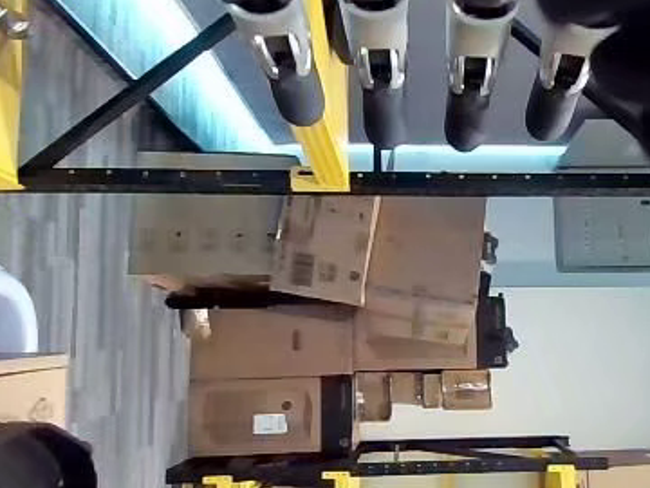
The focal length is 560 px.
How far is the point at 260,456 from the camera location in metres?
1.563

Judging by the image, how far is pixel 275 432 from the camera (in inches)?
62.02

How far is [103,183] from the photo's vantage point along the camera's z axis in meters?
0.848

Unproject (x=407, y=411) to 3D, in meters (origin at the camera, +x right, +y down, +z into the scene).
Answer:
(0.267, 0.558, 1.818)

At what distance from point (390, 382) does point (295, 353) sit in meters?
0.319

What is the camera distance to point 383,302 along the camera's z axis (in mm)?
1354

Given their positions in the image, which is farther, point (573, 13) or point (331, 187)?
point (331, 187)

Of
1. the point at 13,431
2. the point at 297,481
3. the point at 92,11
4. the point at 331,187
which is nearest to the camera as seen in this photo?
the point at 13,431

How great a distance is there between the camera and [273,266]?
130.1cm

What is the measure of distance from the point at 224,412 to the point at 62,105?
855mm

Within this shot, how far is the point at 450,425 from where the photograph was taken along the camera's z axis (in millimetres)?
1810

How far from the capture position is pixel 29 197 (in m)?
1.035

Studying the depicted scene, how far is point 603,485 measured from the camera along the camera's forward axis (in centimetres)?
149.9

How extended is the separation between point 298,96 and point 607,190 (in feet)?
2.449

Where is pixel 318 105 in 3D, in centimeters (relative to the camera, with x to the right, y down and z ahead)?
(-0.1, -4.2, 18.1)

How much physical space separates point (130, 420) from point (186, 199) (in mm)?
502

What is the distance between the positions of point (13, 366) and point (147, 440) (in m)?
1.065

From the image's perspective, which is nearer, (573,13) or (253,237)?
(573,13)

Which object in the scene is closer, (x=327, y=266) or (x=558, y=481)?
(x=327, y=266)

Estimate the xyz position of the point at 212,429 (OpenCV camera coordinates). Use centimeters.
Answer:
(-30.8, 50.8, 156.6)

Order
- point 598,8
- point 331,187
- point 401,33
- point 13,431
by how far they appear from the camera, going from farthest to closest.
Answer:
point 331,187 > point 13,431 > point 401,33 > point 598,8

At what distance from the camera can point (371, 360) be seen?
5.322 ft

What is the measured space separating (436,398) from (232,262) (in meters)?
0.808
